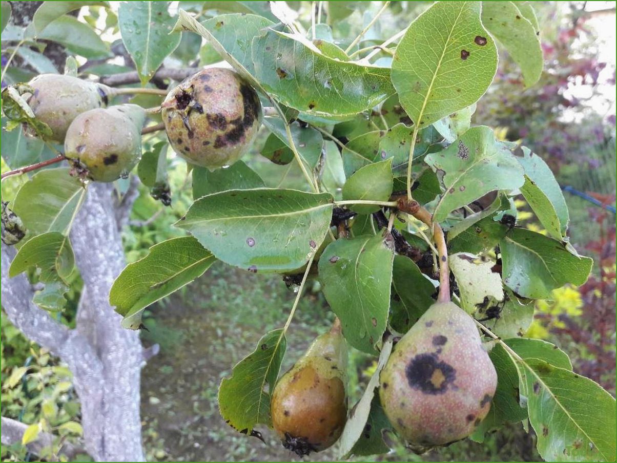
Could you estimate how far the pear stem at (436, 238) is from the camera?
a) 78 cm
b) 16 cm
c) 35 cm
c
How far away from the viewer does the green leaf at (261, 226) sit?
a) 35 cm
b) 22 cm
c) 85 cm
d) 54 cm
a
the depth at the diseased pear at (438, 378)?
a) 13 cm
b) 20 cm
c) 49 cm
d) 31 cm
d
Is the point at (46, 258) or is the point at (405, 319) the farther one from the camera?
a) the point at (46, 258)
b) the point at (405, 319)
a
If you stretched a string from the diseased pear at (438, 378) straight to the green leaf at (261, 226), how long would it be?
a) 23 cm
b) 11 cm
b
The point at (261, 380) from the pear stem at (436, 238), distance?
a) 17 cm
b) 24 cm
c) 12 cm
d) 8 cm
c
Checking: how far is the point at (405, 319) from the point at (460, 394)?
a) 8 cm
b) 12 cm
a
